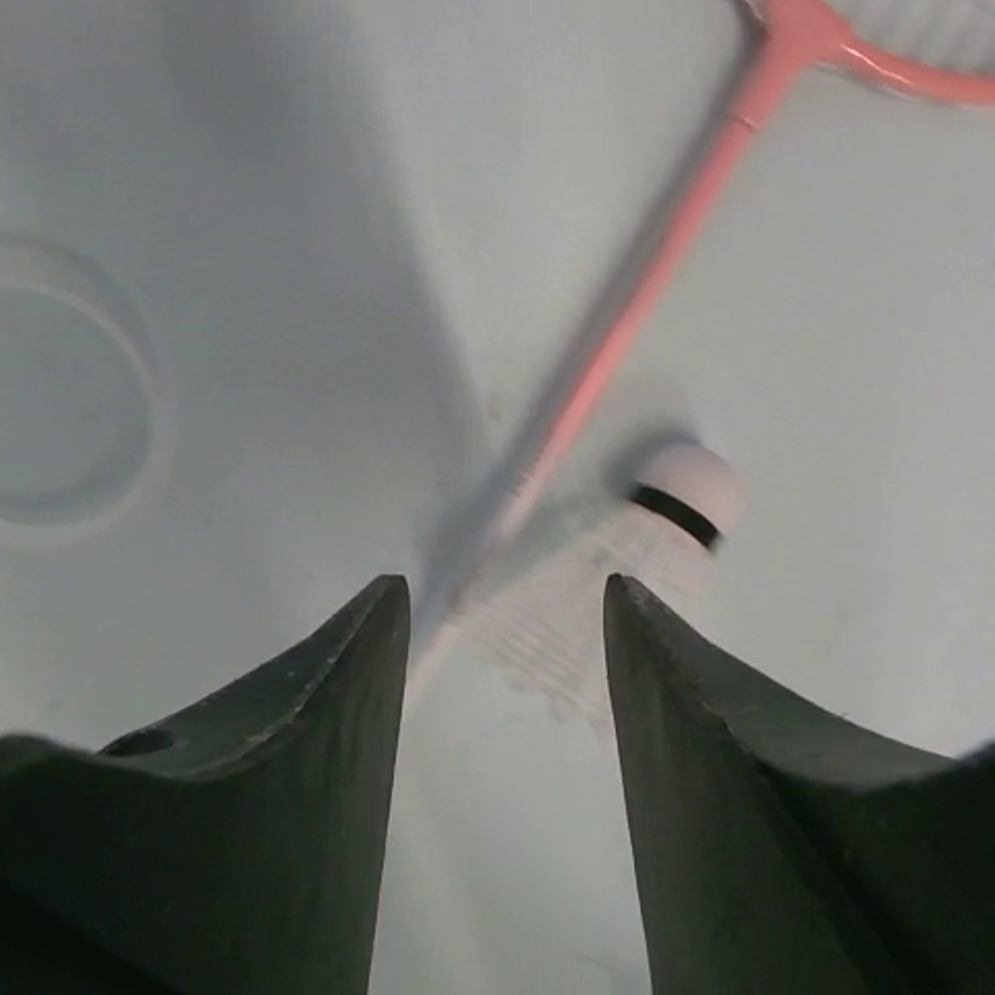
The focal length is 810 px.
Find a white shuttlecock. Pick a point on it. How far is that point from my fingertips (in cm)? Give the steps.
Where the fingertips would meet: at (504, 594), depth ≈ 14.9 cm
White shuttlecock: at (535, 627), depth ≈ 23.2 cm
Ahead = object depth - fingertip depth = 23.2 - 14.9 = 8.3 cm
Right of the fingertips ≈ 0.8 cm
Down from the fingertips ≈ 1.9 cm
Distance = √(ahead² + right² + down²) = √(8.3² + 0.8² + 1.9²) = 8.6 cm
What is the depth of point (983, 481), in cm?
23.9
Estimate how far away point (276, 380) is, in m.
0.20
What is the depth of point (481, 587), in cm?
22.5
